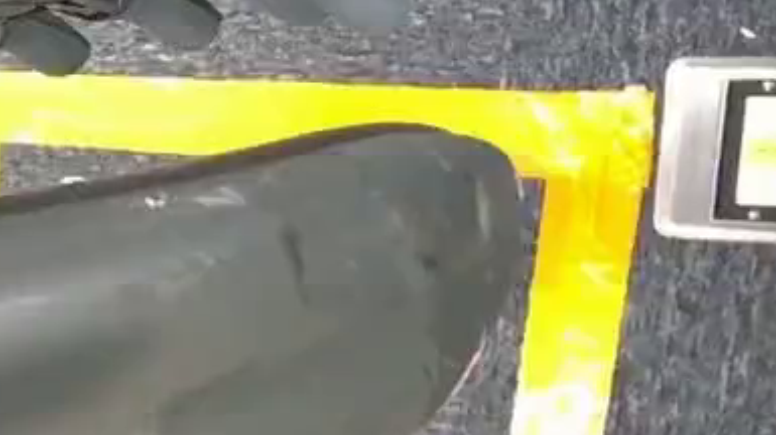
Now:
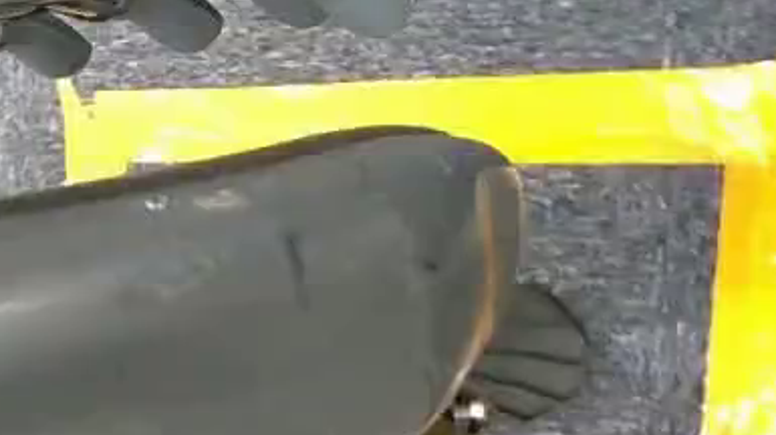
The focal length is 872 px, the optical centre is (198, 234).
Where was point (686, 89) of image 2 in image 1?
[518, 109]
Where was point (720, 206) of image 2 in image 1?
[540, 216]
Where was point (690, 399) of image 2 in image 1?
[505, 386]
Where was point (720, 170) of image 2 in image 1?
[542, 184]
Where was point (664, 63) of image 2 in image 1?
[500, 84]
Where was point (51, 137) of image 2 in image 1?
out of view
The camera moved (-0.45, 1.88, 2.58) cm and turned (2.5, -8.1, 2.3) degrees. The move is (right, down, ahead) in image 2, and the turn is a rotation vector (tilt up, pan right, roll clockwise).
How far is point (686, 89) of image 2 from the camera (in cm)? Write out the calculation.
In image 1: (518, 109)
Lens distortion: small
With the camera's turn undone = (518, 109) rotated by (-2.5, 8.1, -2.3) degrees = (659, 125)
Disparity in y = 125 - 89 = 36 px
Pixels from centre = 125 - 234 = -109 px
Depth = (focal length · move down - pixels from centre · move ahead) / disparity = (872 · 1.88 - (-109) · 2.58) / 36 = (1639.36 - (-281.22)) / 36 = 1920.58 / 36 = 53.3 cm
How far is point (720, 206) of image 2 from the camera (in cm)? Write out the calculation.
In image 1: (540, 216)
Lens distortion: small
With the camera's turn undone = (540, 216) rotated by (-2.5, 8.1, -2.3) degrees = (691, 237)
Disparity in y = 237 - 206 = 31 px
Pixels from centre = 237 - 234 = 3 px
Depth = (focal length · move down - pixels from centre · move ahead) / disparity = (872 · 1.88 - 3 · 2.58) / 31 = (1639.36 - 7.74) / 31 = 1631.62 / 31 = 52.6 cm
